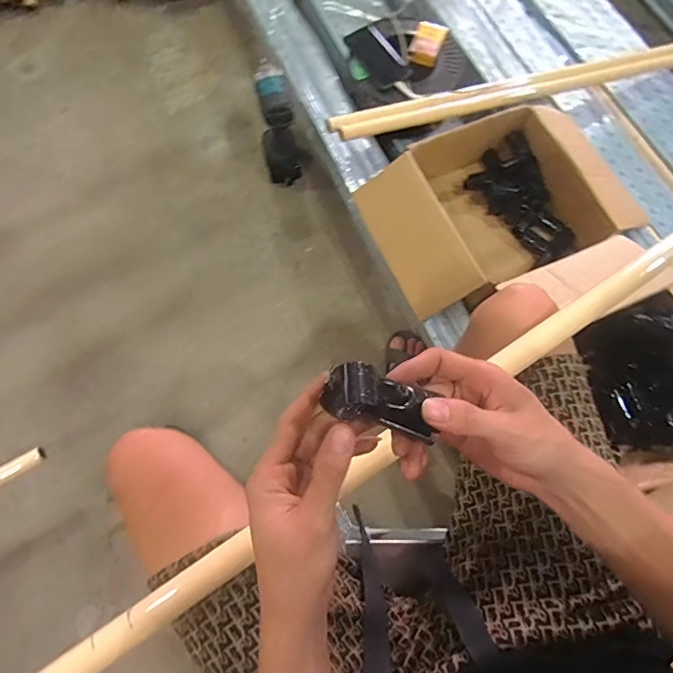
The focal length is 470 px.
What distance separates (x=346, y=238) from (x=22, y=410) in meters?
0.759

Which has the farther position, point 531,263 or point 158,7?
point 158,7

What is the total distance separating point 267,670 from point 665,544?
0.947ft

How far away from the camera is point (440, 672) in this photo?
38.6cm

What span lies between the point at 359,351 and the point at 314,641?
2.379 ft

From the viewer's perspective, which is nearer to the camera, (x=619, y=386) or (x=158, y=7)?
(x=619, y=386)

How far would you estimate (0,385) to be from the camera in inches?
37.41

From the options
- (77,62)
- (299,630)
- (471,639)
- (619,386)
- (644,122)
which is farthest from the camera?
(77,62)

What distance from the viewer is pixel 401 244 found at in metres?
0.856

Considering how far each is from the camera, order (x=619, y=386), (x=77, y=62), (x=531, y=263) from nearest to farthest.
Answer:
1. (x=619, y=386)
2. (x=531, y=263)
3. (x=77, y=62)

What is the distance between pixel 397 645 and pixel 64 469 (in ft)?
2.394

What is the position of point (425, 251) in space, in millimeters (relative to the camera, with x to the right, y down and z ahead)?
(156, -150, 837)

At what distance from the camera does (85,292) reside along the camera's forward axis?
103.0cm

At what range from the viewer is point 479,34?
40.85 inches

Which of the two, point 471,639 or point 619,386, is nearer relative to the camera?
point 471,639

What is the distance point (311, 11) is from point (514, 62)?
1.687ft

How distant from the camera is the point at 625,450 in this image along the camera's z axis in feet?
2.736

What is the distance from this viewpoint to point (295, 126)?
1.054 meters

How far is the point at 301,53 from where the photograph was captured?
103.6 centimetres

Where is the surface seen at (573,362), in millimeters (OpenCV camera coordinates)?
(240, 26, 479)

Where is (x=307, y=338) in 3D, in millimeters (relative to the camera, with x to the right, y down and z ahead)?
(-61, 4, 999)

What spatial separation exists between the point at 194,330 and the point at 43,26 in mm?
951

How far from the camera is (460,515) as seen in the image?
1.595 ft
